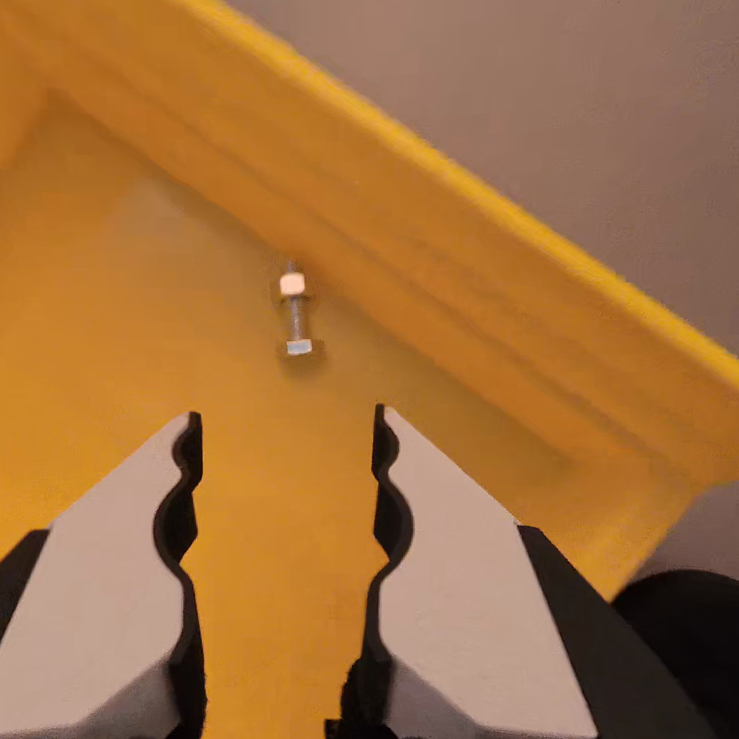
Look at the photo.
Q1. The spot at pixel (28, 511) to the spot at pixel (217, 504), how far (centimeters)? Round it. Format: JSON
A1. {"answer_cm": 8}

Q2. what is distance of the spot at pixel (594, 555) to the camera
Give it in centimeters. Round it. Format: JSON
A2. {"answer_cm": 17}

Q3. Calculate the distance from the spot at pixel (627, 537) to the spot at pixel (507, 242). Give it in centimeters. Round it. Format: JSON
A3. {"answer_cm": 10}

Q4. Check: the spot at pixel (507, 242) nearer than 5.8 centimeters to camera? Format: JSON
A4. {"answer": false}

Q5. Estimate how far from the lens the spot at pixel (217, 504) is. Give it in centimeters. Round it. Format: JSON
A5. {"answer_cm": 21}

